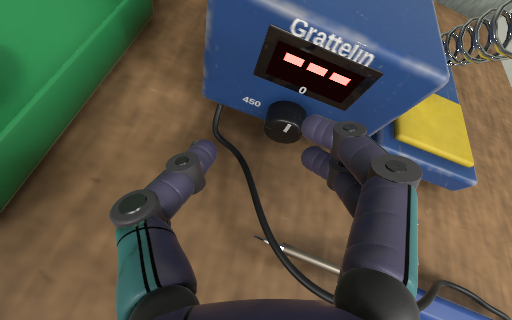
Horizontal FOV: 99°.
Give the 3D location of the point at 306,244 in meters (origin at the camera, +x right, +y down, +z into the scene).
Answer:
(0.032, 0.054, 0.140)

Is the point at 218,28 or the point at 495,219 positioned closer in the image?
the point at 218,28

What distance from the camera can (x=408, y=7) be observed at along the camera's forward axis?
0.374 ft

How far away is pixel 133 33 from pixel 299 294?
0.678 feet

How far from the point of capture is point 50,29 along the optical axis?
15.0 centimetres

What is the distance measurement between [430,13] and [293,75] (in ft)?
0.269

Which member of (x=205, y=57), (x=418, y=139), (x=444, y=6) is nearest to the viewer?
(x=205, y=57)

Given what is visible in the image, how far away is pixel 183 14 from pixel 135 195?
18.8 cm

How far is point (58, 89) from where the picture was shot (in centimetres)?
11.3

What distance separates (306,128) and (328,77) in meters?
0.042

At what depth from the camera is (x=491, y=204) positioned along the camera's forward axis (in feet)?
0.650

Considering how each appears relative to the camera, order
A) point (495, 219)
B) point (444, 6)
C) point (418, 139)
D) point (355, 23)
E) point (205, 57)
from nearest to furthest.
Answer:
point (355, 23) → point (205, 57) → point (418, 139) → point (495, 219) → point (444, 6)

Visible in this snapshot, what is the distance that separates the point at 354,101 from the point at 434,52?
3.9 centimetres

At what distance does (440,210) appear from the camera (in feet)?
0.590

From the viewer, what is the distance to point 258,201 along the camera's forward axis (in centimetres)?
12.0

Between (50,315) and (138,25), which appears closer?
(50,315)

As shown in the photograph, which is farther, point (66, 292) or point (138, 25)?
point (138, 25)

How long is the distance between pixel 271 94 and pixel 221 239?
90 millimetres

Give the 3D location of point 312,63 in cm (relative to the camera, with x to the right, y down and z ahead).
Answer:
(2.7, -4.6, 10.5)

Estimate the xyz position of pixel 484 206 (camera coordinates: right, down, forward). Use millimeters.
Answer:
(202, 41, 195)

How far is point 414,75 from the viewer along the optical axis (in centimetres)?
9.9

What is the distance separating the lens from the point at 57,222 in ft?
0.367

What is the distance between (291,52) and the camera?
10.2cm
